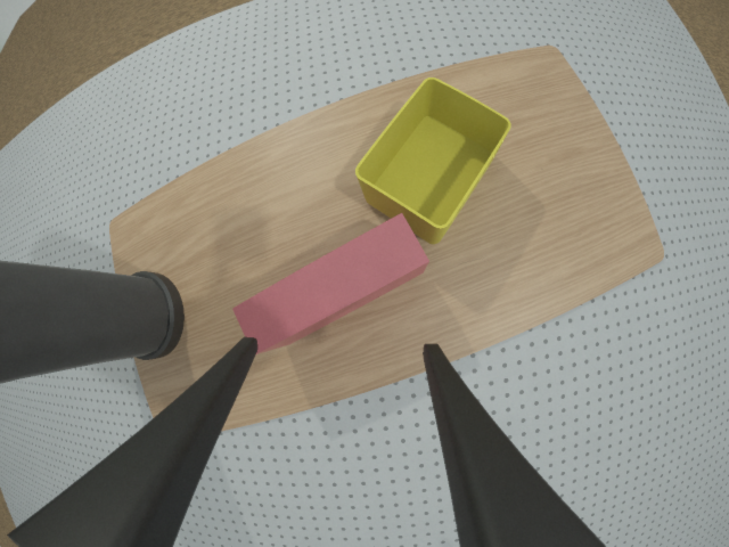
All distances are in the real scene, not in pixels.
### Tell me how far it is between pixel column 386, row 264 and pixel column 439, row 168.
12.6 centimetres

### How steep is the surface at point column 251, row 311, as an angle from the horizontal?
0°

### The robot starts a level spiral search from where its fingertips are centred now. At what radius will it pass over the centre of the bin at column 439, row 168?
13.9 centimetres

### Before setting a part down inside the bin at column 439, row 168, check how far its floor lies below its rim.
5.8 centimetres

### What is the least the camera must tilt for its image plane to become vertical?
81°

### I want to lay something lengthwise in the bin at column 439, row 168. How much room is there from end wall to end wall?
10.2 centimetres

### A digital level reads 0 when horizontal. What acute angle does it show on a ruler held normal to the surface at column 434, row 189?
90°

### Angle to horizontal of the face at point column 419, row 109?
90°

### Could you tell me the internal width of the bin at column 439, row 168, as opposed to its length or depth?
7.3 centimetres

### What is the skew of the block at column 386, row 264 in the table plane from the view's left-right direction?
28°

